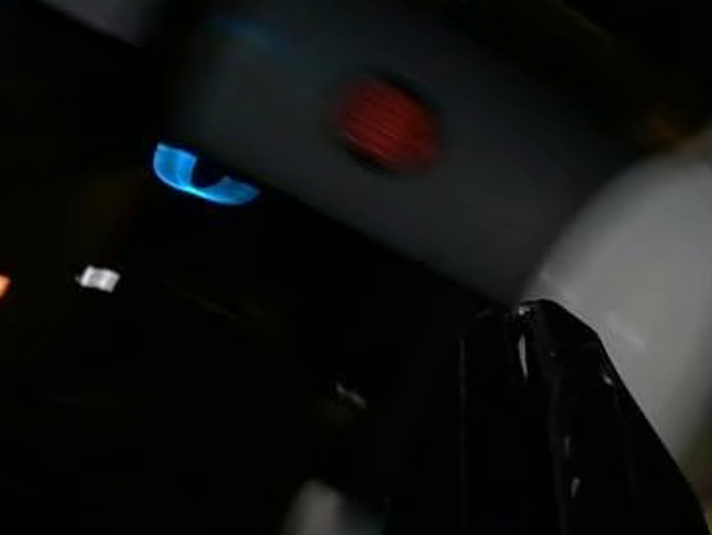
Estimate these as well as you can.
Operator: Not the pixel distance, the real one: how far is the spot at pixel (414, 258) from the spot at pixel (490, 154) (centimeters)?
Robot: Estimated: 6.4 centimetres.
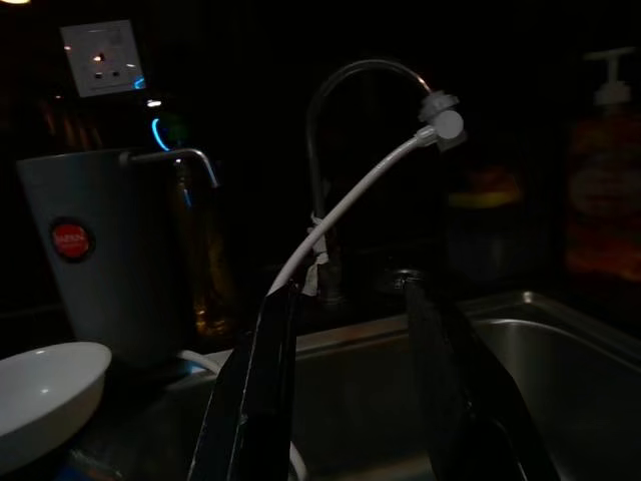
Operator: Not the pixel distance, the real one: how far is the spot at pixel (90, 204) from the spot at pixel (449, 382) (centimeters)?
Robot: Estimated: 41.1 centimetres.
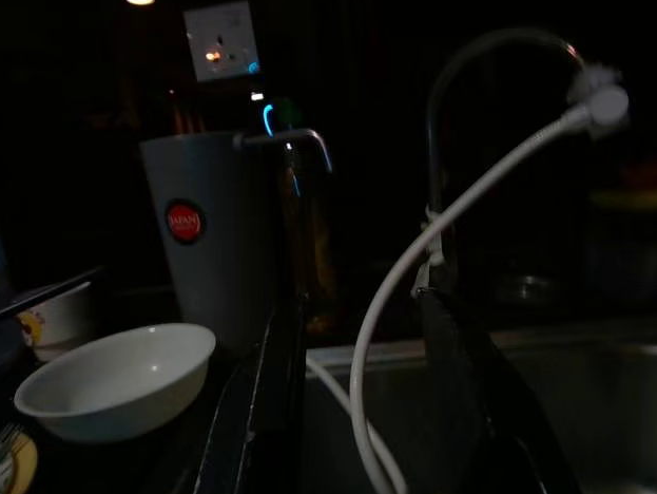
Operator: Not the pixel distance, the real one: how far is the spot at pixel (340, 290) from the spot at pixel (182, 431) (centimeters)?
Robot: Estimated: 23.7 centimetres.
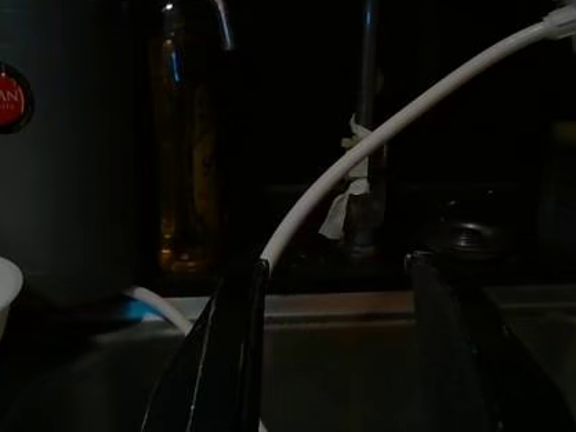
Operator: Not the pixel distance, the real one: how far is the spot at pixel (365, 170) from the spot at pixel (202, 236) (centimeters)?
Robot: Estimated: 15.1 centimetres.
